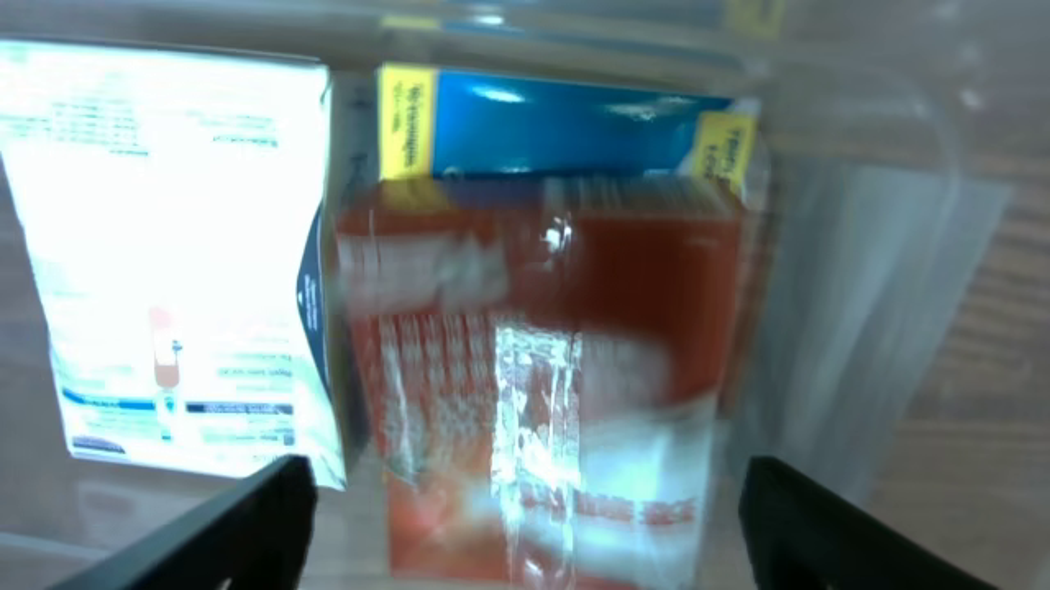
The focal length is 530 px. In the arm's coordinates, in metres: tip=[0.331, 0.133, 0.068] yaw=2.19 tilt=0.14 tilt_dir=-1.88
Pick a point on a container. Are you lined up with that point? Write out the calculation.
Container: pixel (891, 374)
Where the gripper would land: (525, 445)
Gap right in the picture ≈ 0.105 m
Gap up in the picture ≈ -0.010 m, after correcting for the viewing angle (in raw pixels, the point is above the landing spot)
Picture right, in the arm's axes = (cos(yaw), sin(yaw)) = (cos(2.19), sin(2.19)) = (-0.580, 0.814)
Picture up, in the arm's axes = (-sin(yaw), cos(yaw)) = (-0.814, -0.580)
Move = gap right * picture right + gap up * picture up = 0.105 * (-0.580, 0.814) + (-0.010) * (-0.814, -0.580) = (-0.053, 0.091) m
Goal = tip + move = (0.331, 0.133) + (-0.053, 0.091) = (0.278, 0.224) m
Length of the move = sqrt((-0.053)^2 + 0.091^2) = 0.105 m
Lined up (within 0.02 m)? 0.105 >= 0.02, so no
